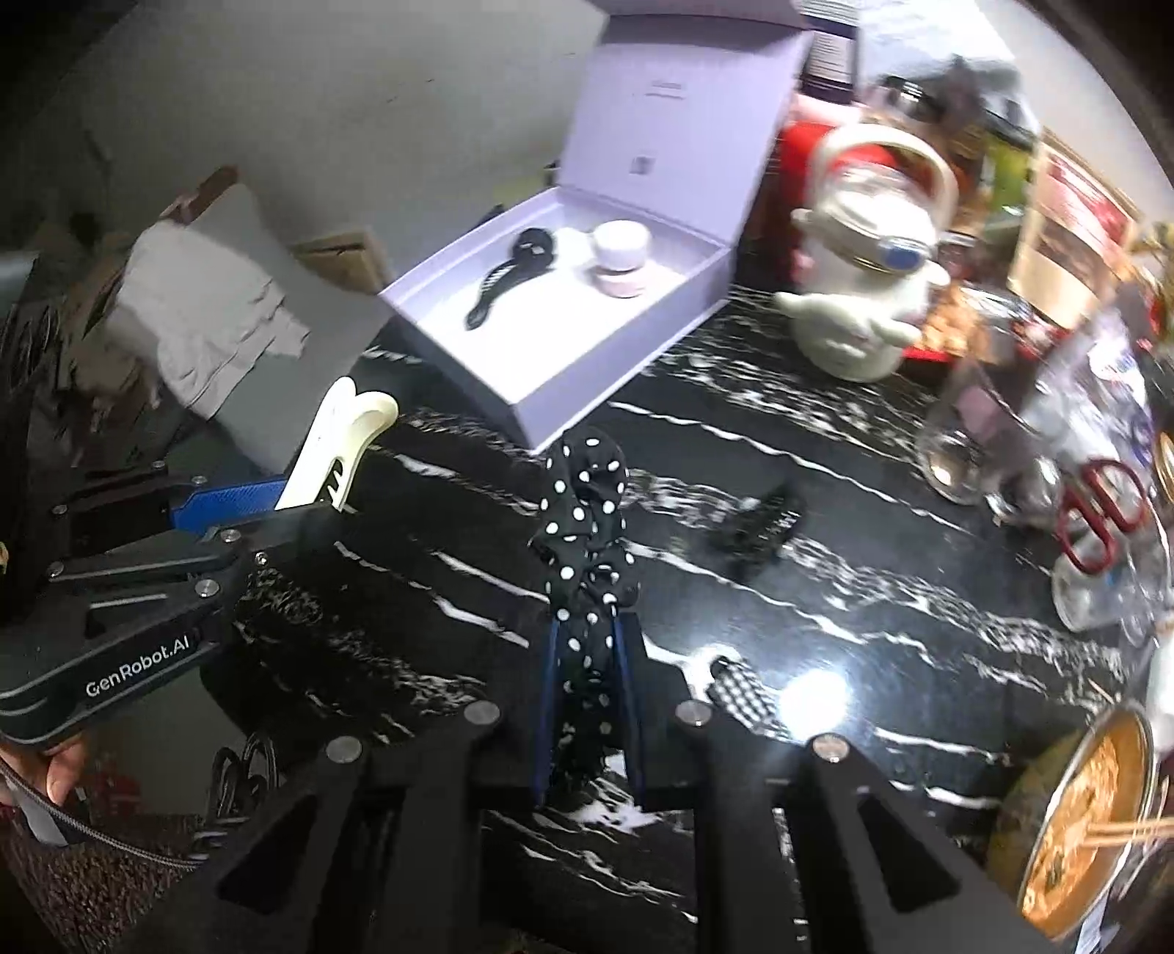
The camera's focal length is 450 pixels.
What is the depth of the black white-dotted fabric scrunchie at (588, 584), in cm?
11.8
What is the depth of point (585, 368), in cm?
29.3
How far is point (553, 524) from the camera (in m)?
0.124
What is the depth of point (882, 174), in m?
0.180
